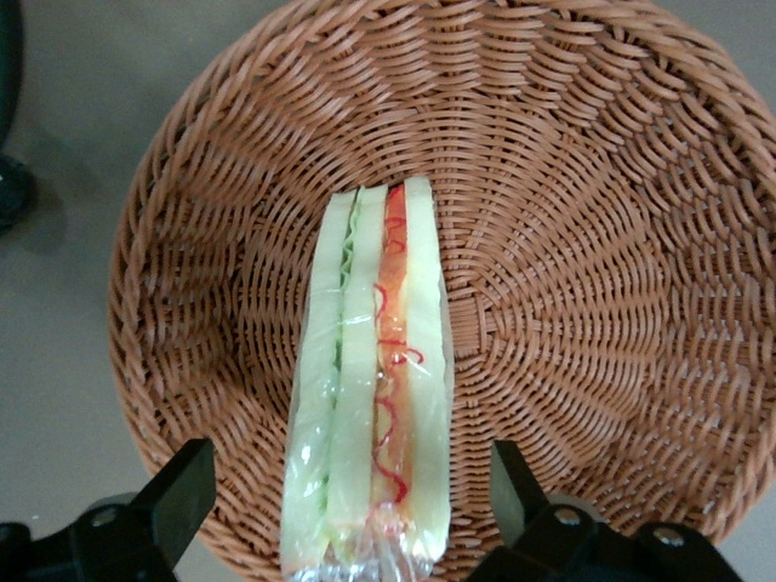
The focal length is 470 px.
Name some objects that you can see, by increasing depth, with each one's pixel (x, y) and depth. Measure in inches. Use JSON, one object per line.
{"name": "wrapped sandwich", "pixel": [366, 489], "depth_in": 5.4}
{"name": "brown wicker basket", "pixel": [602, 172], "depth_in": 8.7}

